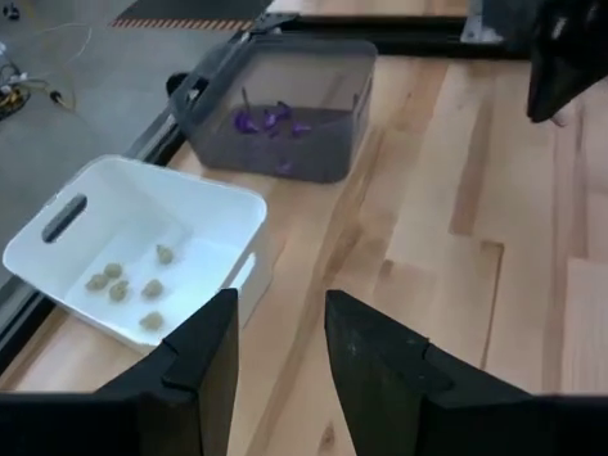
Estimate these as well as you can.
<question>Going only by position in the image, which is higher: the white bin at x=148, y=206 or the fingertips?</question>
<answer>In the image, the white bin at x=148, y=206 appears higher than the fingertips.</answer>
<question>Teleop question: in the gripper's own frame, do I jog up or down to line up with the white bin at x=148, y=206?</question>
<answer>You'd move down.</answer>
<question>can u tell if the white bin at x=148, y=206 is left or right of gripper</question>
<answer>Looks like left.</answer>
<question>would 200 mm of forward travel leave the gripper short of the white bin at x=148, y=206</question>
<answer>yes</answer>
